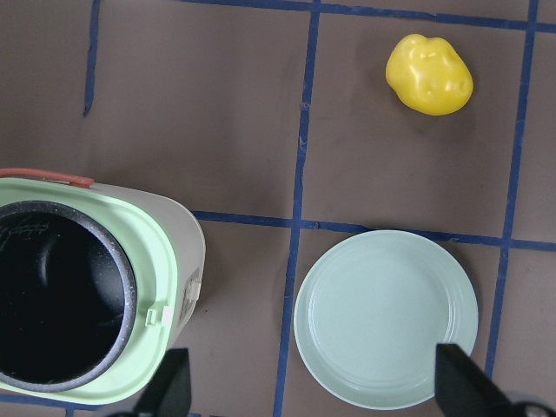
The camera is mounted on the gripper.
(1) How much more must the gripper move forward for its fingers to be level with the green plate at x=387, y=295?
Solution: about 11.4in
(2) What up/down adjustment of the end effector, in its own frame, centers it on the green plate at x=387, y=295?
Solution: 2.7in down
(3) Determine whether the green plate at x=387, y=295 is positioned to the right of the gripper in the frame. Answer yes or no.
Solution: yes
